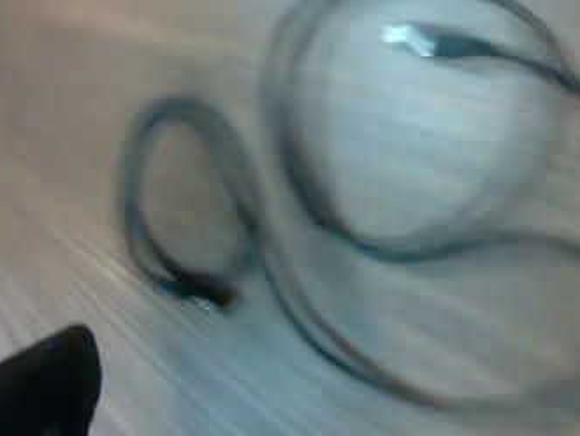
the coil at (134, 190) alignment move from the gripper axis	Left by 6 inches and down by 4 inches.
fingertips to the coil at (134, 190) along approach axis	9 inches.
